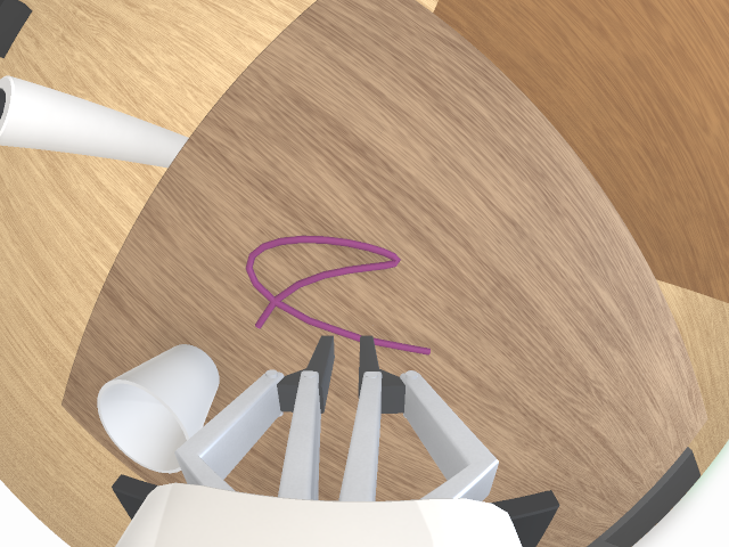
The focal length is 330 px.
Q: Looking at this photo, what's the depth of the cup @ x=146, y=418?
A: Its depth is about 0.228 m.
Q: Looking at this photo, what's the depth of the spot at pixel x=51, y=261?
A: Its depth is about 1.153 m.
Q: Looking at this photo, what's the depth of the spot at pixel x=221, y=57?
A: Its depth is about 1.034 m.
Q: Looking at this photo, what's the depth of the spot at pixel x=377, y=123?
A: Its depth is about 0.244 m.
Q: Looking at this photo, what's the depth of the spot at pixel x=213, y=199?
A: Its depth is about 0.251 m.
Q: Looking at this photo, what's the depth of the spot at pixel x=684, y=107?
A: Its depth is about 0.276 m.
